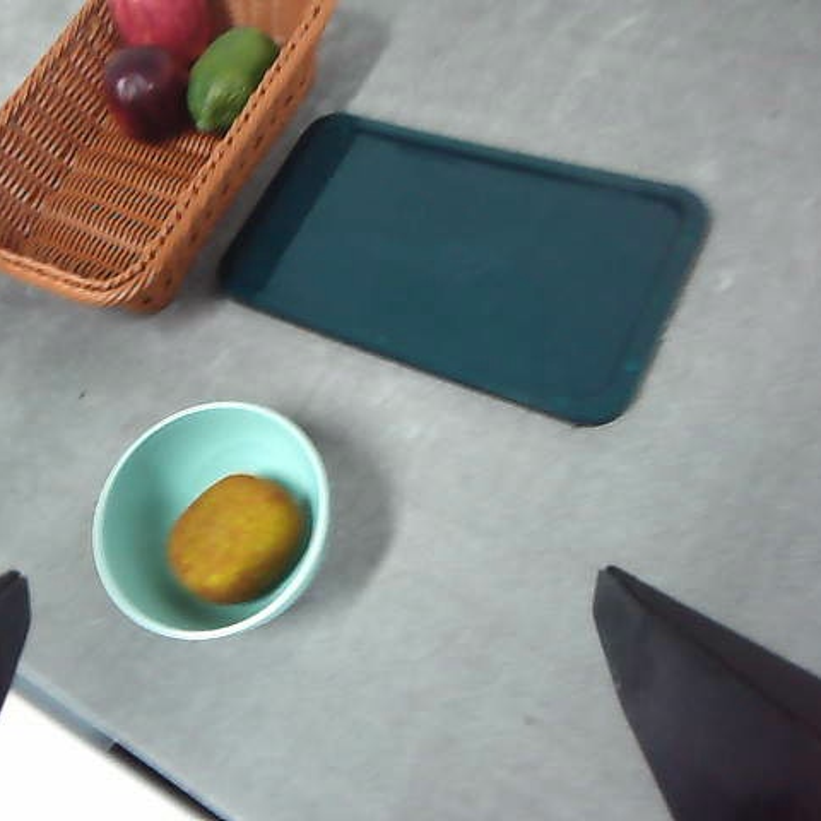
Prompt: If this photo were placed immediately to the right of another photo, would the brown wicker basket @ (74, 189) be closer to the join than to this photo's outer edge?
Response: Yes.

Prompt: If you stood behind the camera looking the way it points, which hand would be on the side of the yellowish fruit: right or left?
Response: Left.

